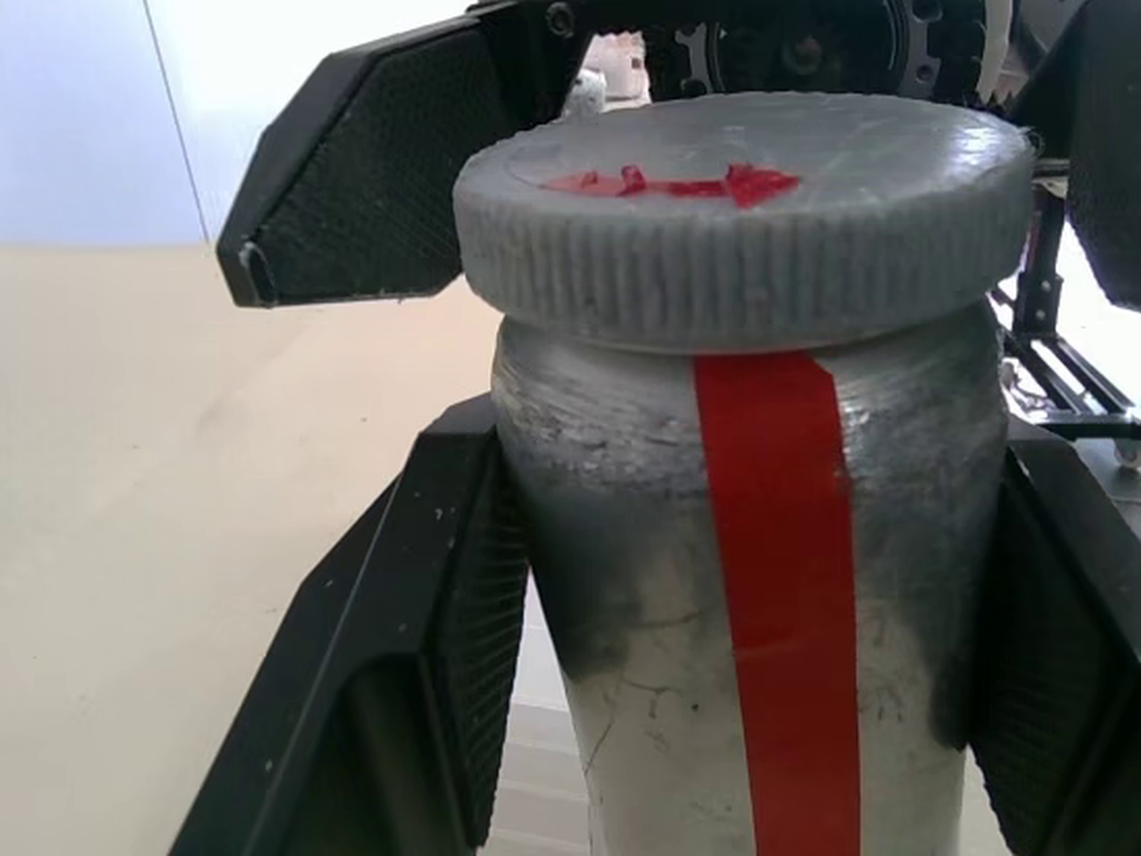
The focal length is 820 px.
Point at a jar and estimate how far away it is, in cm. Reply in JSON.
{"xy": [624, 692], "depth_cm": 7.4}
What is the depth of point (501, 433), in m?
0.074
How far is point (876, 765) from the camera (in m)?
0.072
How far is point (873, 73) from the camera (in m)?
0.123
